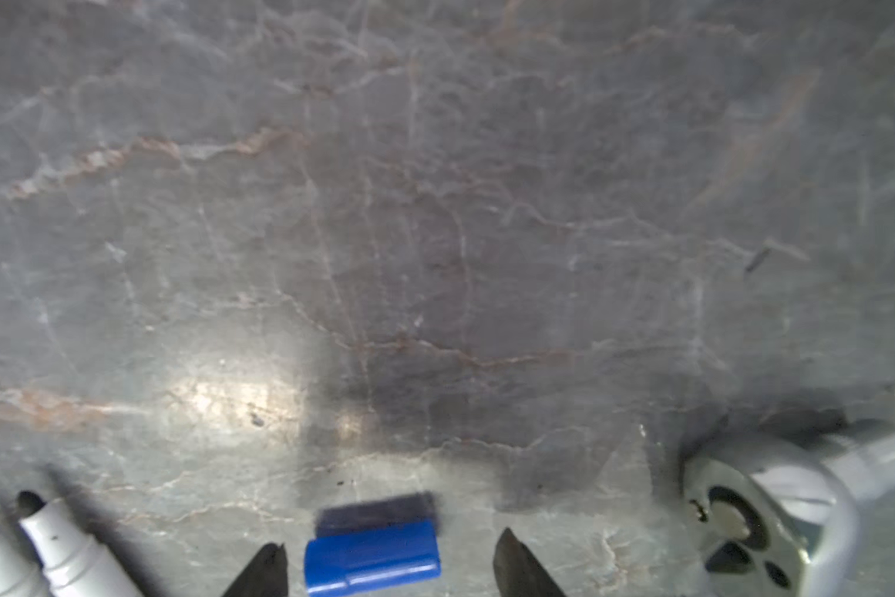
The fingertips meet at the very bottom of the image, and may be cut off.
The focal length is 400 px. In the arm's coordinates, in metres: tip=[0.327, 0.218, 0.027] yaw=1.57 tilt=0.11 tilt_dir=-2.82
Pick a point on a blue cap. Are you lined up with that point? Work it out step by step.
Blue cap: pixel (388, 556)
Where the gripper would land: (390, 537)
Offset right in the image ≈ 0.000 m
Offset up in the image ≈ -0.003 m
Image right, in the arm's axes = (cos(yaw), sin(yaw)) = (cos(1.57), sin(1.57)) = (0.001, 1.000)
Image up, in the arm's axes = (-sin(yaw), cos(yaw)) = (-1.000, 0.001)
Move = offset right * image right + offset up * image up = 0.000 * (0.001, 1.000) + (-0.003) * (-1.000, 0.001) = (0.003, 0.000) m
New position = tip + move = (0.327, 0.218) + (0.003, 0.000) = (0.330, 0.218) m
Length of the move = sqrt(0.003^2 + 0.000^2) = 0.003 m
Lined up (within 0.02 m)? 0.003 < 0.02, so yes
